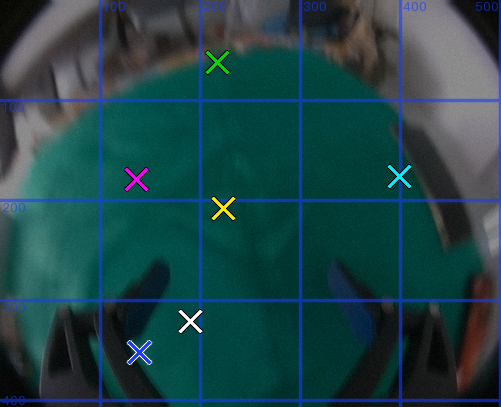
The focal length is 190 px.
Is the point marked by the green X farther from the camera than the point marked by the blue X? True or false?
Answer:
True
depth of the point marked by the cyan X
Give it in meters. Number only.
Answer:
0.146
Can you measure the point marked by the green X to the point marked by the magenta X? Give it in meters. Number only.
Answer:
0.301
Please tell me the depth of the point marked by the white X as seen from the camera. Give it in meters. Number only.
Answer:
0.109
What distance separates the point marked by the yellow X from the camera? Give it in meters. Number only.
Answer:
0.146
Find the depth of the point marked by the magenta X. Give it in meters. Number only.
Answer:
0.171
